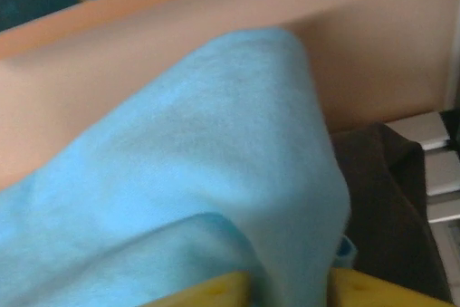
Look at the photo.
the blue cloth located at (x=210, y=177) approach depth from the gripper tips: 0.028m.
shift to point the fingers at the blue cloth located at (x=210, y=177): Left by 0.024m, up by 0.017m.
